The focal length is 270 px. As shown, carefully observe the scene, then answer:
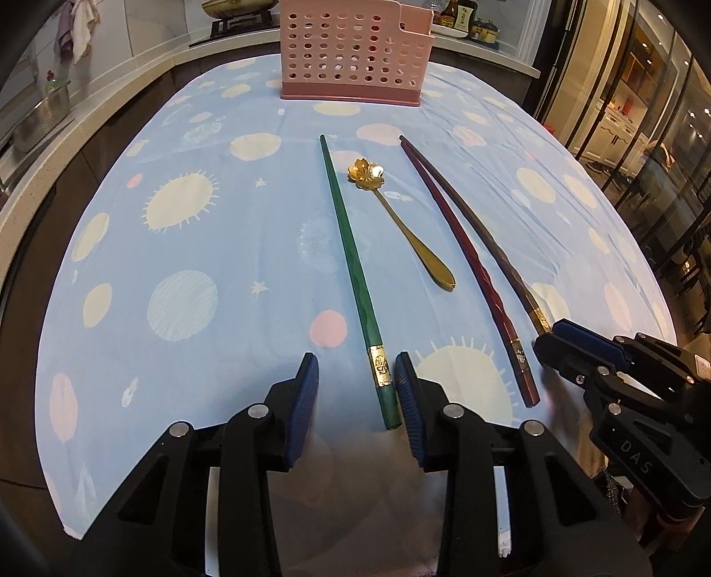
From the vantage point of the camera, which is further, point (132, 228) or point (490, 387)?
point (132, 228)

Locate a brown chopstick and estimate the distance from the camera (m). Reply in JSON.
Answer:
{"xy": [504, 262], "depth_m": 0.167}

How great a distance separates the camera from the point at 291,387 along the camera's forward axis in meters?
0.092

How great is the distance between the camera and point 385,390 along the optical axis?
0.390 feet

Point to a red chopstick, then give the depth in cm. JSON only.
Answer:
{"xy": [479, 268], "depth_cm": 16.1}

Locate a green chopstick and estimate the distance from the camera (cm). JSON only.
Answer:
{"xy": [351, 262], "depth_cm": 15.6}

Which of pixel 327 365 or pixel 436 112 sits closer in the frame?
pixel 327 365

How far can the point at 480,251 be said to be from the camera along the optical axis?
171 millimetres

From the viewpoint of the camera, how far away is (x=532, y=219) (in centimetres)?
19.9

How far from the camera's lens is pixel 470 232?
18.0cm

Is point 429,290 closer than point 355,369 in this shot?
No

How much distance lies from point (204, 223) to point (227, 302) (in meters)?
0.069

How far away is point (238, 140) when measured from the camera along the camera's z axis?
0.221 m

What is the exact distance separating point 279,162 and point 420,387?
0.652 feet

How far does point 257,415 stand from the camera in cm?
7.3

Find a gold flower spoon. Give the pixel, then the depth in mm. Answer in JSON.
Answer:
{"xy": [400, 221], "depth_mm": 178}

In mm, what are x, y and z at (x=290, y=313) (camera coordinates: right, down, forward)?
(-34, 13, 139)

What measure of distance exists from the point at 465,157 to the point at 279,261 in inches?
8.11

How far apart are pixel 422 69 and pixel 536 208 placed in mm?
223

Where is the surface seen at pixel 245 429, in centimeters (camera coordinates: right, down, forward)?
(-3.2, 4.1, 6.6)

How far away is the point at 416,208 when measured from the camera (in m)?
0.186
